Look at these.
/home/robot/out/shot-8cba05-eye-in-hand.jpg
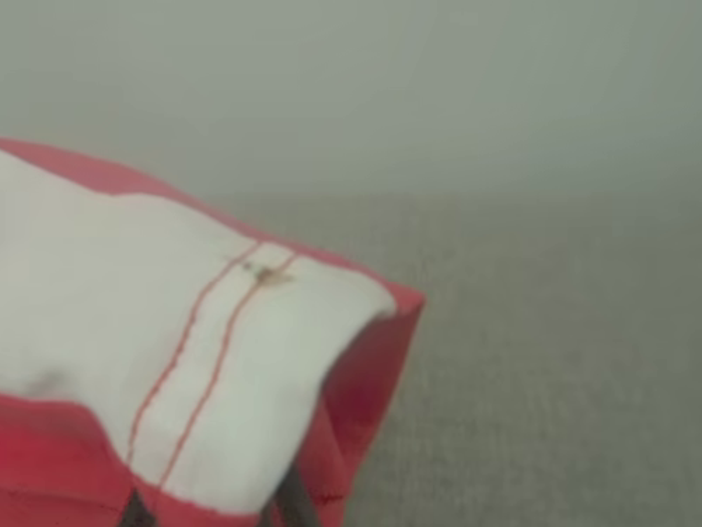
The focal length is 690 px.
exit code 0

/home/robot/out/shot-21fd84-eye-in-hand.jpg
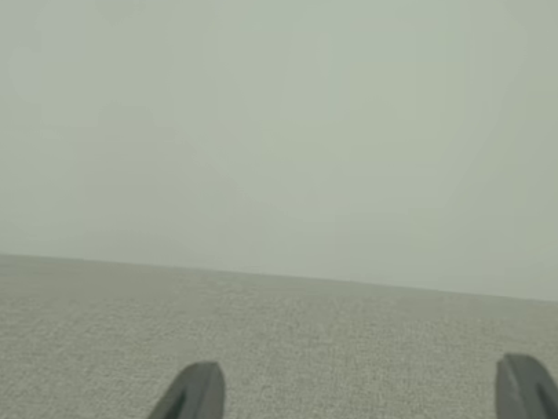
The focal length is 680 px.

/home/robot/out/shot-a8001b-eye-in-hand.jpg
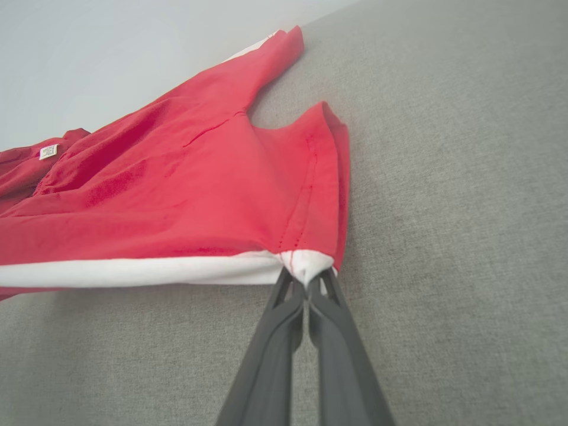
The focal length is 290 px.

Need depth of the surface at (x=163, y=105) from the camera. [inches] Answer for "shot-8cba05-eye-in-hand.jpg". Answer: 15.9 in
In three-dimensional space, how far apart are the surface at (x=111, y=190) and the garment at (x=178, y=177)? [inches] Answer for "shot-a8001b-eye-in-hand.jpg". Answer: 2.5 in
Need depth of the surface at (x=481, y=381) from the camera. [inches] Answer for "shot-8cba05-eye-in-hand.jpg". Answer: 7.7 in
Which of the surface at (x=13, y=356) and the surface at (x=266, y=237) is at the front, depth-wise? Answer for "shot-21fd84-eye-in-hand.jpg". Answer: the surface at (x=13, y=356)
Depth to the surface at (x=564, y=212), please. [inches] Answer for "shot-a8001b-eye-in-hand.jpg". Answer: 4.6 in
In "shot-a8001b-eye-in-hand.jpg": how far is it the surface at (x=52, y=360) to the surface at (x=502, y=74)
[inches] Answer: 14.6 in
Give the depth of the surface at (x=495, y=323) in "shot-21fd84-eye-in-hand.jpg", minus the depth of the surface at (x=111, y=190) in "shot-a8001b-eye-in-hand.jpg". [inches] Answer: 7.6 in
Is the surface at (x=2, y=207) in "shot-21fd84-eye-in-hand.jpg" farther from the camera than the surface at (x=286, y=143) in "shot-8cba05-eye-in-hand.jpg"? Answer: yes
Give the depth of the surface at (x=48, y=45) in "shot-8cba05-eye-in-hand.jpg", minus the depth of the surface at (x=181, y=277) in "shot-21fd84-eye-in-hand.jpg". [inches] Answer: -4.8 in
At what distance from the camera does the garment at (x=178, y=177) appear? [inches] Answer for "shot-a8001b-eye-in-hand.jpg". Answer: 9.3 in
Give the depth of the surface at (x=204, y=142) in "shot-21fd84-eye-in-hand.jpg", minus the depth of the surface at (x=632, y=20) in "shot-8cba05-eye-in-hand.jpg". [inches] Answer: 13.4 in
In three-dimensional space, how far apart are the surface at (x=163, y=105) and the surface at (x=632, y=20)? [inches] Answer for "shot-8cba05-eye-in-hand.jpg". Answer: 9.3 in
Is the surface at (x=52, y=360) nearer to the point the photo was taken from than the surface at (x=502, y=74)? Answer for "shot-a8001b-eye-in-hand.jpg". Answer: no
